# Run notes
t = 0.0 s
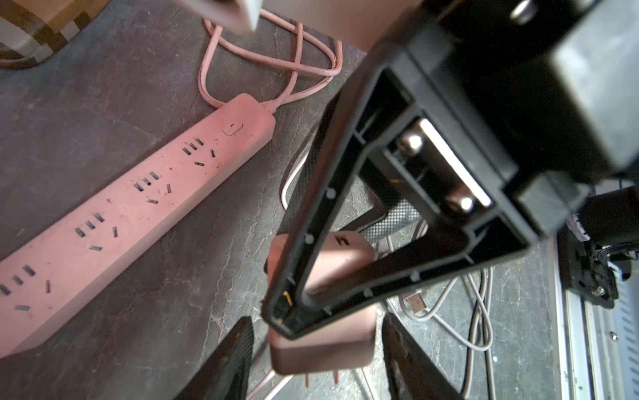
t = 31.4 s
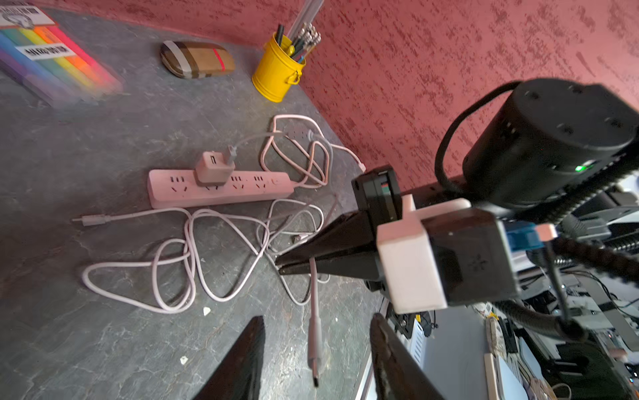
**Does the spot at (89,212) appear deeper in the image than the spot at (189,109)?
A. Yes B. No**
B

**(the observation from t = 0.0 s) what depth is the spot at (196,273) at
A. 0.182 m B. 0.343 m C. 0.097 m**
A

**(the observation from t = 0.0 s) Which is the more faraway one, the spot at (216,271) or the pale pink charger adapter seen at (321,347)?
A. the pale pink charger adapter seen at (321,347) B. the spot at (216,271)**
B

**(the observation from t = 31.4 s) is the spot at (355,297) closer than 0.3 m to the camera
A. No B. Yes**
A

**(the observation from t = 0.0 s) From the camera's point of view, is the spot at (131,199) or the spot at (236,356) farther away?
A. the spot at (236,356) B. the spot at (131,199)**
B

